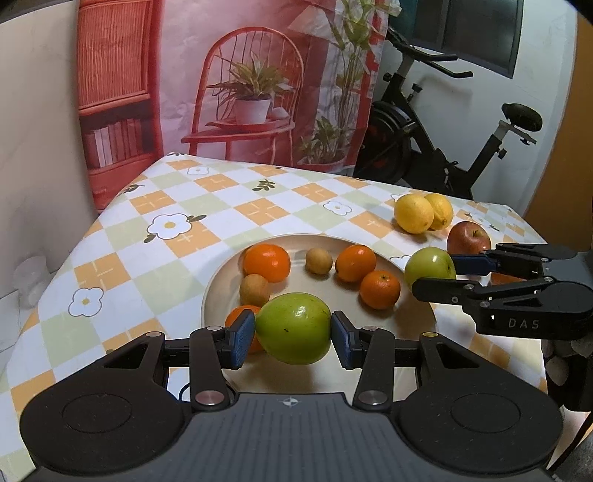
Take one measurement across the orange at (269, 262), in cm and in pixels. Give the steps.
Physical size ≈ 4.3 cm
Edge pixels: (244, 255), (290, 269)
Apparent size = √((290 - 244)² + (269 - 255)²) = 48 px
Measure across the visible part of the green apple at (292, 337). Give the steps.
Physical size ≈ 3.9 cm
Edge pixels: (292, 364), (293, 293)
Apparent size = √((293 - 292)² + (364 - 293)²) = 71 px
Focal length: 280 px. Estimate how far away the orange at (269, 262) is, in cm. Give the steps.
Depth = focal length · physical size / apparent size = 280 · 4.3 / 48 = 25.1 cm
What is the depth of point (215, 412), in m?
0.06
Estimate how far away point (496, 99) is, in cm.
101.4
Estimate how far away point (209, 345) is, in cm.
9.1
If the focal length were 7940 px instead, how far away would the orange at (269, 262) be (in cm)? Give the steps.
Depth = focal length · physical size / apparent size = 7940 · 4.3 / 48 = 711.3 cm
